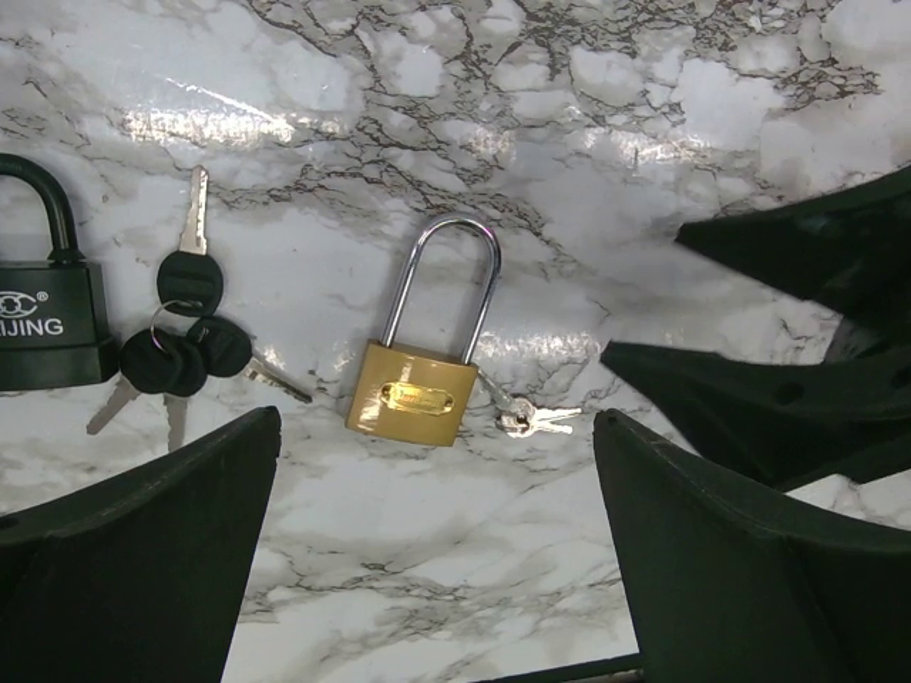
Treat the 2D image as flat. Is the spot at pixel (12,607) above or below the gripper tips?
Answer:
Below.
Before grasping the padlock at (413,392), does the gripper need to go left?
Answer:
Yes.
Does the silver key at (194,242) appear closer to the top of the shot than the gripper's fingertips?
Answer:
Yes.
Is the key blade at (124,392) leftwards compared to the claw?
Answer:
Yes.
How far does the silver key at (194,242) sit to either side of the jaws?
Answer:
0.108 meters to the left.
